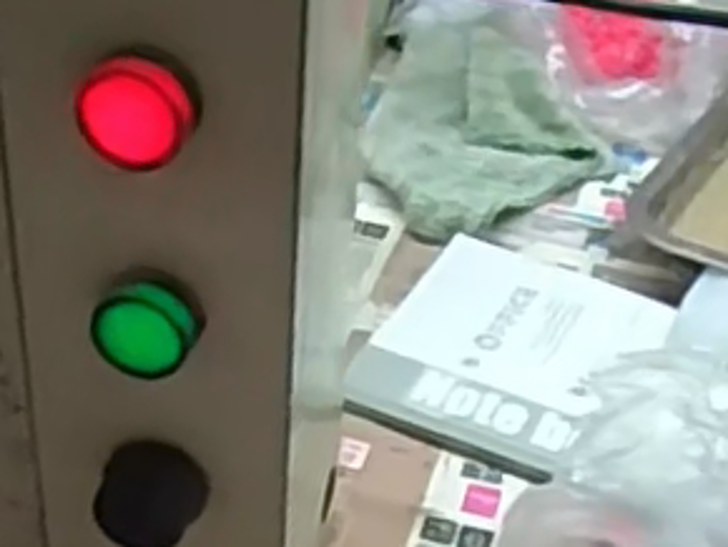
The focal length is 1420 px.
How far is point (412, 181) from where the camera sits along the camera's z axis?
0.701m

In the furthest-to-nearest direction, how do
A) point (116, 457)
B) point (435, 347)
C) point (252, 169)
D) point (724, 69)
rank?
point (724, 69)
point (435, 347)
point (116, 457)
point (252, 169)

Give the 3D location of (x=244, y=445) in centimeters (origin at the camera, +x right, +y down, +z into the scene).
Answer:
(-3.5, 5.0, 41.8)

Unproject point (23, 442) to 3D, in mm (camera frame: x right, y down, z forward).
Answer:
(-104, 52, 443)

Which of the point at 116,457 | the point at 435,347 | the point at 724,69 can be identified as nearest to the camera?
the point at 116,457

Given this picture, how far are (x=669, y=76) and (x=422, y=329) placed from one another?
26.2cm

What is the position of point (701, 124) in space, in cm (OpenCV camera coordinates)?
(18.0, -7.9, 75.2)

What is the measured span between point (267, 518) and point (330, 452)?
0.075m

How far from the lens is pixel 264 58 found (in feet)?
1.148

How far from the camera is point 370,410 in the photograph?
0.572 meters

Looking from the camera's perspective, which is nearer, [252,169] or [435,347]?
[252,169]

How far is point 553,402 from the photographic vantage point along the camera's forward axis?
0.589 m

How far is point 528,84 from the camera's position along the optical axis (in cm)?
76.0

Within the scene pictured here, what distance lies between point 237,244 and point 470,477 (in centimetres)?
21.2

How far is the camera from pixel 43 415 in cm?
43.5

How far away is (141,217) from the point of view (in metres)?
0.381

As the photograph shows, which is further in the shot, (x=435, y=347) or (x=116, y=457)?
(x=435, y=347)

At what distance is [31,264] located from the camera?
15.84 inches

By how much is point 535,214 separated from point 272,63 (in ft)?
1.261

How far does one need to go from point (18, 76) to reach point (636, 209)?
0.370 m

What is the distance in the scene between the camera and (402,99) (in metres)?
0.770

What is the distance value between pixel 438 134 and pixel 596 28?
0.567ft
